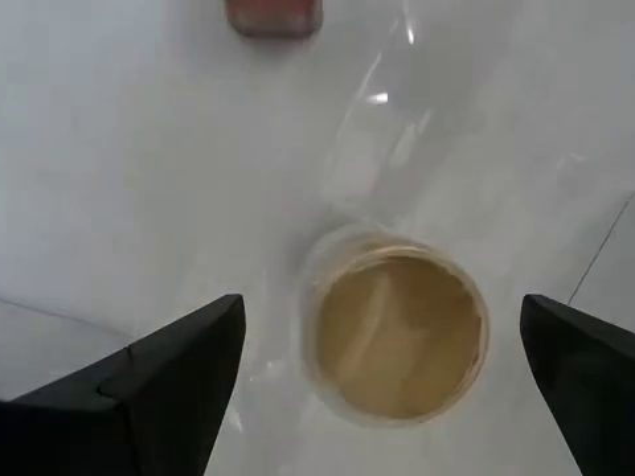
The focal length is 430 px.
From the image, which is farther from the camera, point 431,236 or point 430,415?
point 431,236

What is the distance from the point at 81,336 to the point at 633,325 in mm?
328

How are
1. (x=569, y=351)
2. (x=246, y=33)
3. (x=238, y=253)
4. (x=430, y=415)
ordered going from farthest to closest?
1. (x=238, y=253)
2. (x=246, y=33)
3. (x=430, y=415)
4. (x=569, y=351)

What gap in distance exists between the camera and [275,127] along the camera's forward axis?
229mm

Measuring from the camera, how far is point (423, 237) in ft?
0.794

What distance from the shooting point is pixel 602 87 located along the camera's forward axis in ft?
0.770

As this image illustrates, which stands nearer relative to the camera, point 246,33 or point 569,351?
point 569,351

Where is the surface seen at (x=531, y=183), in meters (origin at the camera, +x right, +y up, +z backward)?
(0.124, 0.032, -0.241)

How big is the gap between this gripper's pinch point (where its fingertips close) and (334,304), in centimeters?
2.1

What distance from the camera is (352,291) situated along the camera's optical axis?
0.410 feet

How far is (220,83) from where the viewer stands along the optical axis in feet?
0.737

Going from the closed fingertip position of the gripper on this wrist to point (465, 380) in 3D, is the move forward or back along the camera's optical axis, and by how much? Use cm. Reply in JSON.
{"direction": "forward", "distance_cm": 2.4}

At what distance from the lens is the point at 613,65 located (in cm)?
23.3

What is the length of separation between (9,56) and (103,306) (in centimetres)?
13.1

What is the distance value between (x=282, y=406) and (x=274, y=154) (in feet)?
0.476

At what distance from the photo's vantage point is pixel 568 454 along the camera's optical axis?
0.874ft

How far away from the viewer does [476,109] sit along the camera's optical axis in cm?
23.3

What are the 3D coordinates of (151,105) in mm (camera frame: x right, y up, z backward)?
(-84, 68, -224)

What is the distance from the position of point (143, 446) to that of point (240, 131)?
0.614 ft

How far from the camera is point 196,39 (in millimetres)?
221

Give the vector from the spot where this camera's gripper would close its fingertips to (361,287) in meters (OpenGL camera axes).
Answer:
(-0.005, 0.006, -0.017)

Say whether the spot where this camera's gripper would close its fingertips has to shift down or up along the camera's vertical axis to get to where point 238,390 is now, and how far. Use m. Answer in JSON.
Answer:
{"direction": "down", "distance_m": 0.068}

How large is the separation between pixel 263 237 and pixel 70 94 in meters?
0.119

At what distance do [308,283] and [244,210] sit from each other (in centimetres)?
5.4

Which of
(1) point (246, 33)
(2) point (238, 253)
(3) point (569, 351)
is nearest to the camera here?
(3) point (569, 351)

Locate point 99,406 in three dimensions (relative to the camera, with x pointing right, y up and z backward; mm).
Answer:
(-28, -22, -57)
